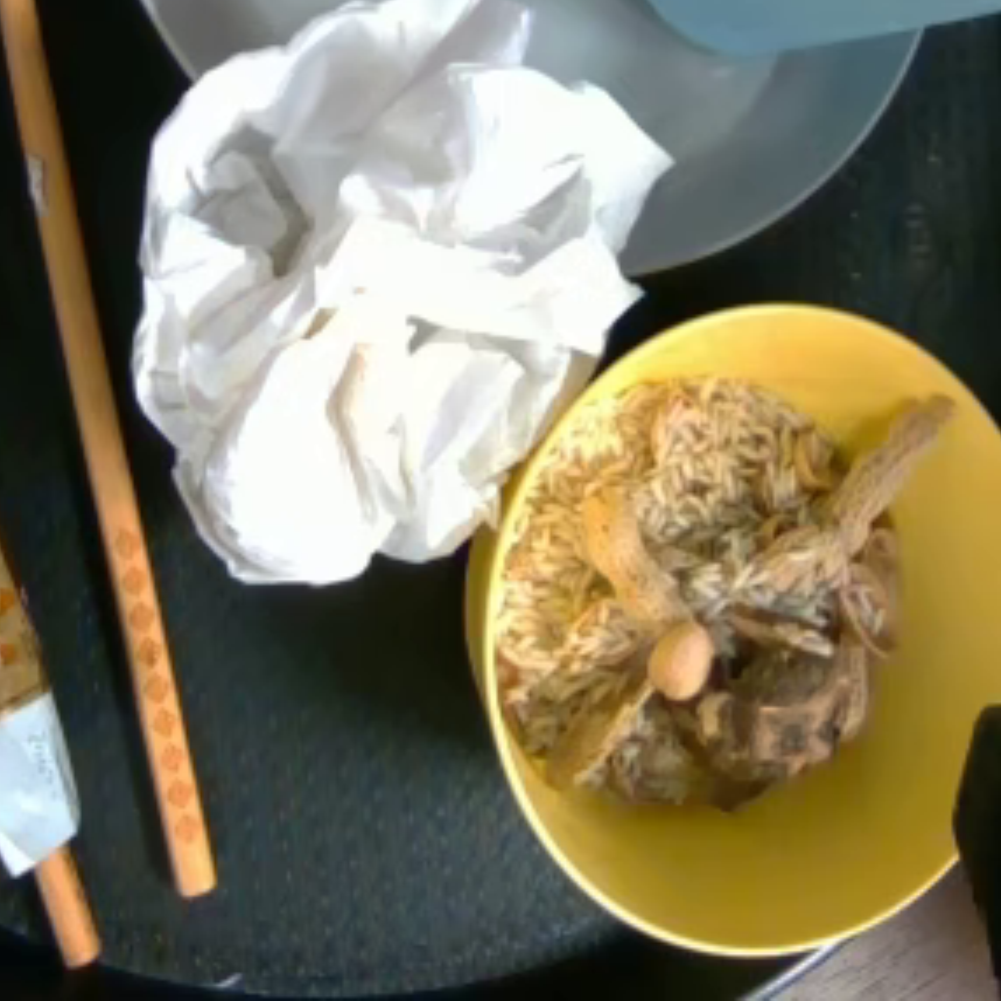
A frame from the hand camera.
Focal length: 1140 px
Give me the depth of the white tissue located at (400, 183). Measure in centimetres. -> Roughly 18.4 cm.
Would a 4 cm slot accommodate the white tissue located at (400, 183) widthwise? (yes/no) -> No.
